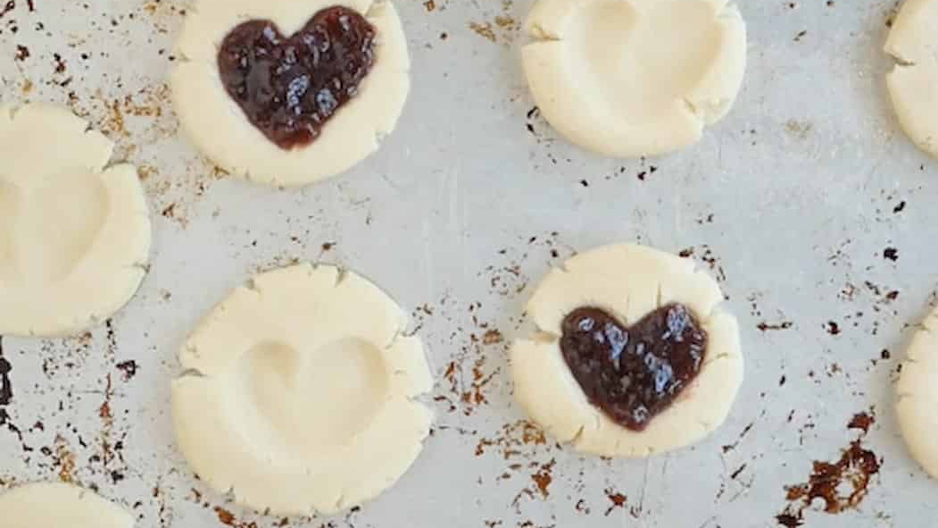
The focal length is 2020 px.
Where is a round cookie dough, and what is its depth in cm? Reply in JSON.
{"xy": [303, 392], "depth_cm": 52.7}
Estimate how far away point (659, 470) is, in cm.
53.5
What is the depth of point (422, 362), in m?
0.53
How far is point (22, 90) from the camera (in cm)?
52.6
